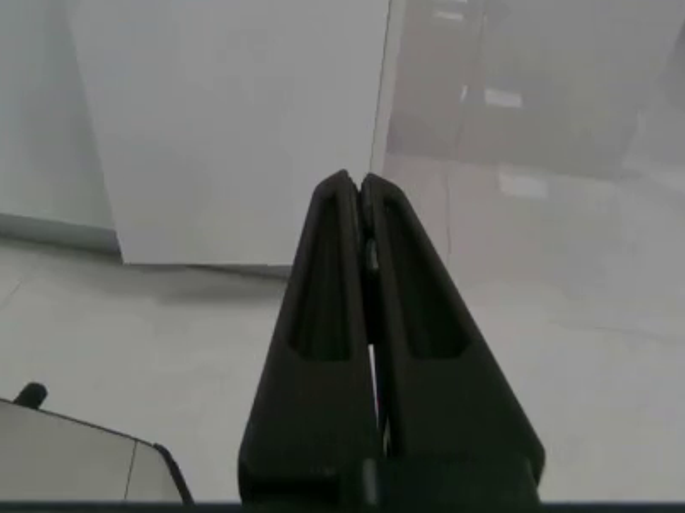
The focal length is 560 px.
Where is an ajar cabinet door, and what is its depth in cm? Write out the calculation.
Location: (237, 70)
Opposite edges: (83, 79), (376, 83)
Apparent size = √((376 - 83)² + (83 - 79)²) = 293 px
Real size ≈ 42.8 cm
Depth = focal length × real size / apparent size = 560 × 42.8 / 293 = 81.8 cm
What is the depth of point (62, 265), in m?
1.042
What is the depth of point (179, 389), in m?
0.843
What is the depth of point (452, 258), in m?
1.086
